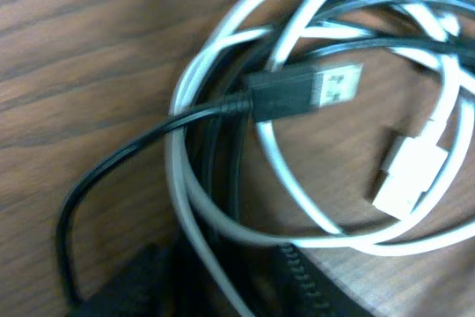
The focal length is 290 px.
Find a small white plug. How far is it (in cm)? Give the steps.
Position in the image: (414, 161)
Endpoints: (386, 212), (426, 139)
Apparent size = sqrt((426 - 386)^2 + (212 - 139)^2) = 83 px
True size: about 3.0 cm
Distance = focal length * true size / apparent size = 290 * 3.0 / 83 = 10.5 cm
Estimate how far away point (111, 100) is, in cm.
10.4
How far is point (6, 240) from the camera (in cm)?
9.8
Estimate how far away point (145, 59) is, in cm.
10.7
